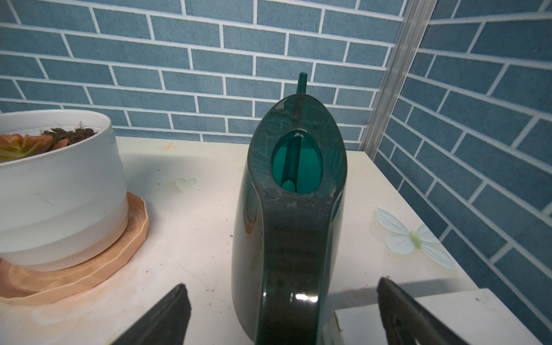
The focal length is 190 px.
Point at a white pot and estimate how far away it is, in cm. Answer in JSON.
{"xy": [64, 206], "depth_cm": 16.1}
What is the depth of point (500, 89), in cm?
25.9
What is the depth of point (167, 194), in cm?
29.8
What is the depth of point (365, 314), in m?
0.153
